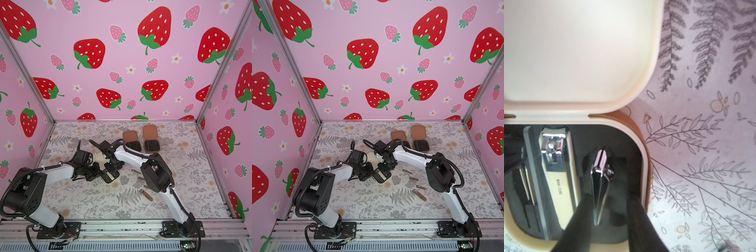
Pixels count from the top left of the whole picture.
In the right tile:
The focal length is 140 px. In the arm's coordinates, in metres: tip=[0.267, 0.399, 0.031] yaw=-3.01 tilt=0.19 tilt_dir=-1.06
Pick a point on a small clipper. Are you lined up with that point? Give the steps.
Small clipper: pixel (599, 172)
Going straight down, the gripper lands at: (610, 196)
Error right in the image ≈ -0.006 m
Error up in the image ≈ 0.023 m
Image right, in the arm's axes = (cos(yaw), sin(yaw)) = (cos(-3.01), sin(-3.01)) = (-0.991, -0.131)
Image up, in the arm's axes = (-sin(yaw), cos(yaw)) = (0.131, -0.991)
Move = error right × image right + error up × image up = -0.006 × (-0.991, -0.131) + 0.023 × (0.131, -0.991) = (0.009, -0.022) m
Target = tip + move = (0.267, 0.399) + (0.009, -0.022) = (0.276, 0.377) m
Distance to move = √(0.009² + (-0.022)²) = 0.024 m
Lined up (within 0.02 m)? 0.024 ≥ 0.02, so no
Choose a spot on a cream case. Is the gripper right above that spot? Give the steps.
Cream case: pixel (543, 50)
Going straight down, the gripper lands at: (610, 196)
Error right in the image ≈ -0.033 m
Error up in the image ≈ 0.086 m
Image right, in the arm's axes = (cos(yaw), sin(yaw)) = (cos(-3.01), sin(-3.01)) = (-0.991, -0.131)
Image up, in the arm's axes = (-sin(yaw), cos(yaw)) = (0.131, -0.991)
Move = error right × image right + error up × image up = -0.033 × (-0.991, -0.131) + 0.086 × (0.131, -0.991) = (0.044, -0.081) m
Target = tip + move = (0.267, 0.399) + (0.044, -0.081) = (0.311, 0.318) m
Distance to move = √(0.044² + (-0.081)²) = 0.092 m
Lined up (within 0.02 m)? 0.092 ≥ 0.02, so no
